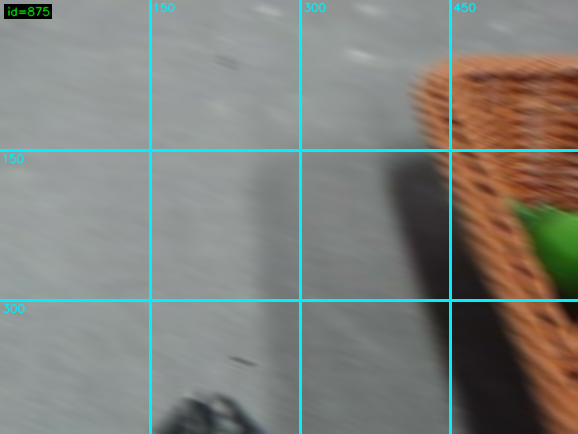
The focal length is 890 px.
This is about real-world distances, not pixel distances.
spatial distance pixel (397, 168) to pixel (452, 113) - 9.2 cm
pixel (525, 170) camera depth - 37.9 cm
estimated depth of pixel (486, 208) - 28.1 cm
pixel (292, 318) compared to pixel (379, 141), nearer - pixel (292, 318)
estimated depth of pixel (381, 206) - 39.4 cm
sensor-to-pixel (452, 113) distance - 33.0 cm
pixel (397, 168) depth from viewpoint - 42.1 cm
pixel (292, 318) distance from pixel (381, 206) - 8.8 cm
